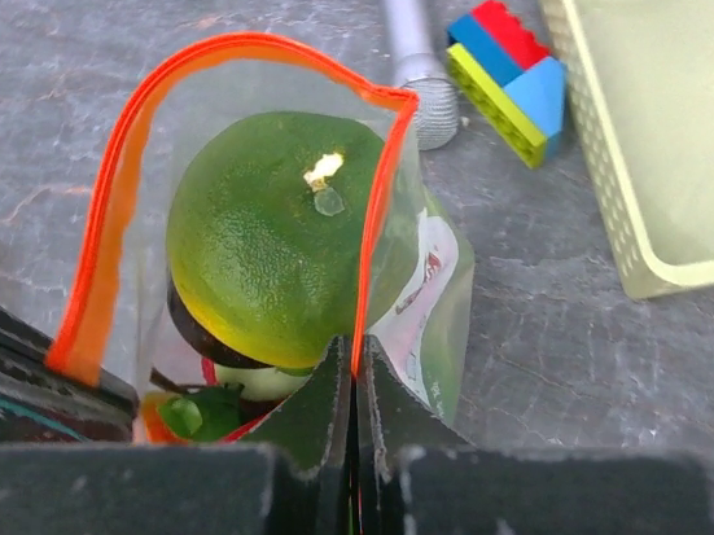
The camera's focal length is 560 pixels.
Question: How far off is the orange-red zipper at pixel <106, 229> from whoever took this picture? Use a full sentence.
Answer: The camera depth at the orange-red zipper at pixel <106, 229> is 0.129 metres.

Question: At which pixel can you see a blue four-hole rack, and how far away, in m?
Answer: I'd need a view that shows the blue four-hole rack, and this one doesn't.

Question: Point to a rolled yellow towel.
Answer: This photo doesn't show any rolled yellow towel.

